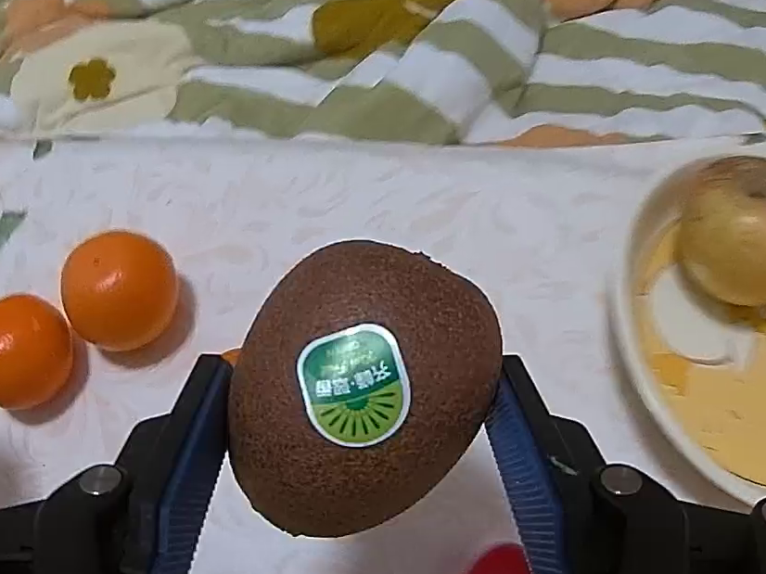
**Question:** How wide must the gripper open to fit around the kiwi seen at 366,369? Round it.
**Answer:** about 5 cm

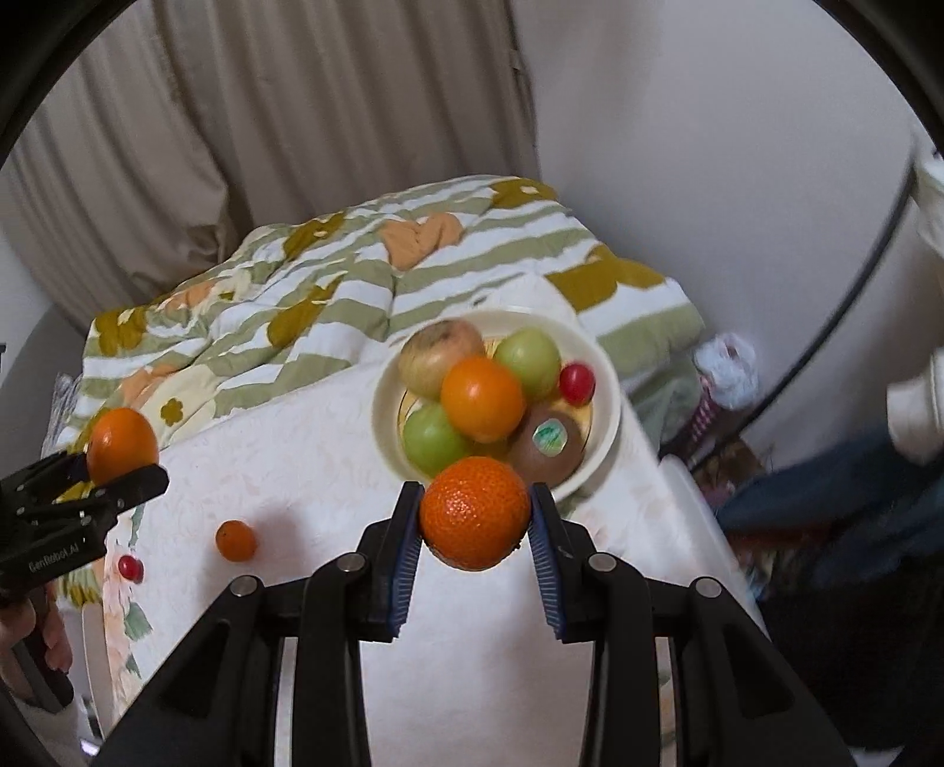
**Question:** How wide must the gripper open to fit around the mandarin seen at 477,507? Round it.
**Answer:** about 3 cm

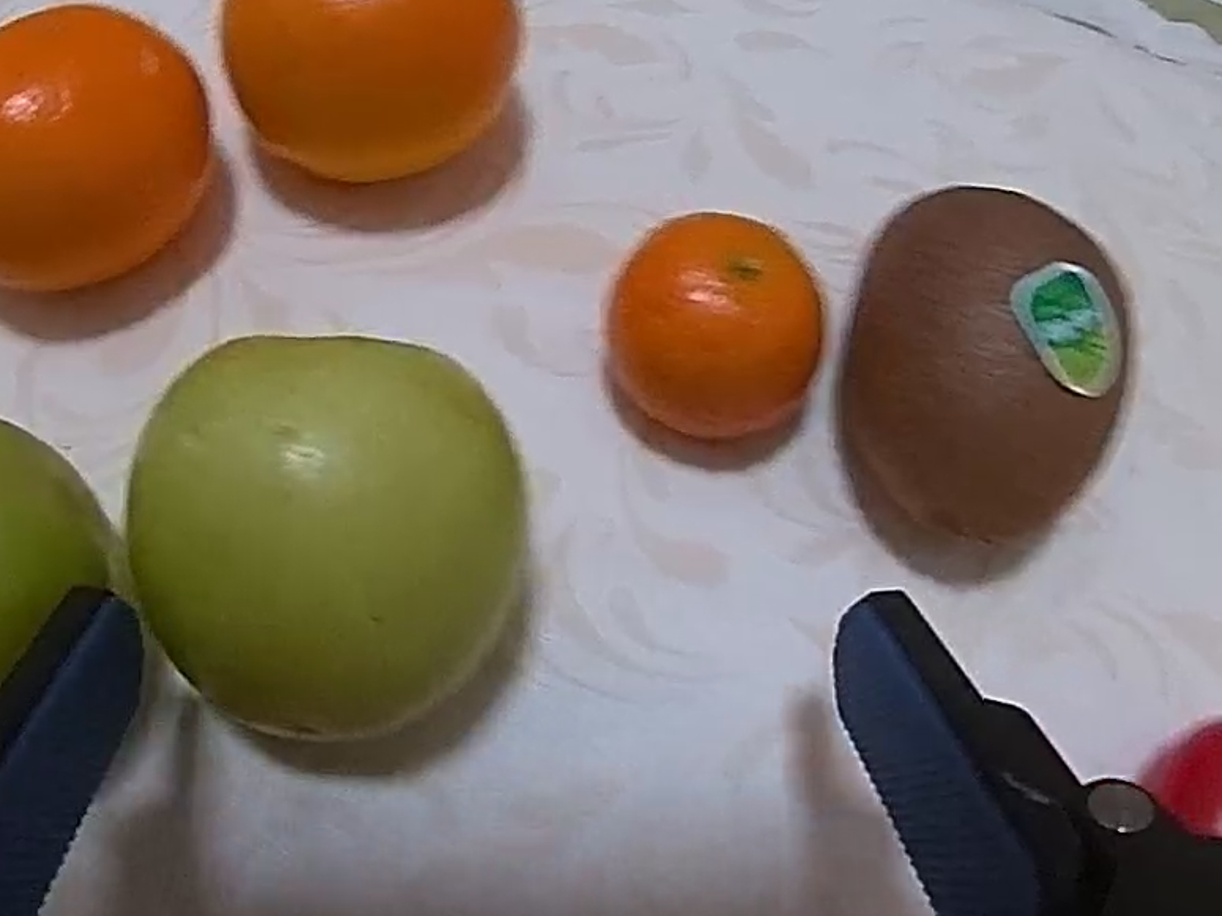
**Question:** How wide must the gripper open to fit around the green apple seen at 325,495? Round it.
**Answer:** about 5 cm

